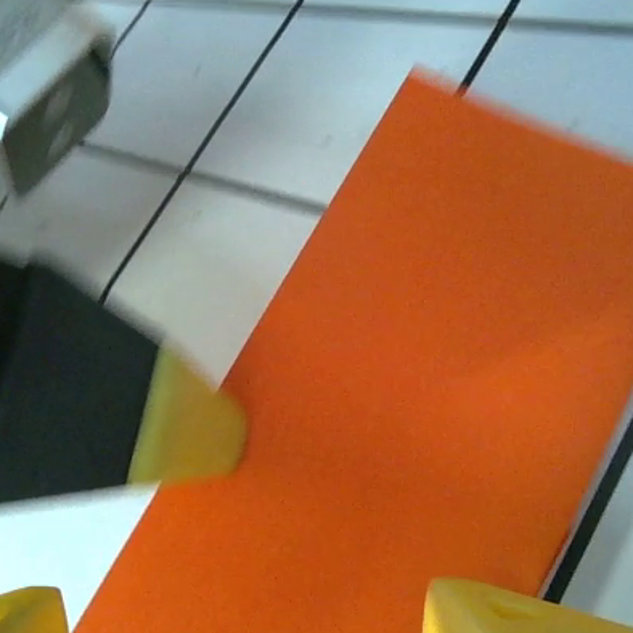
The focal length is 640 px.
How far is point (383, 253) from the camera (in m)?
0.190
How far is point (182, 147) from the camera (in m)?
0.293
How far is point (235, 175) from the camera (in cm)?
27.2
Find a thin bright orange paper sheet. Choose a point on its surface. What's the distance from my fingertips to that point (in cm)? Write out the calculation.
Where the fingertips would meet: pixel (241, 618), depth ≈ 9.3 cm
Thin bright orange paper sheet: pixel (432, 378), depth ≈ 18.0 cm
Forward = object depth - fingertip depth = 18.0 - 9.3 = 8.7 cm
Right of the fingertips ≈ 5.6 cm
Down from the fingertips ≈ -3.6 cm
Total distance = √(forward² + right² + down²) = √(8.7² + 5.6² + (-3.6)²) = 11.0 cm
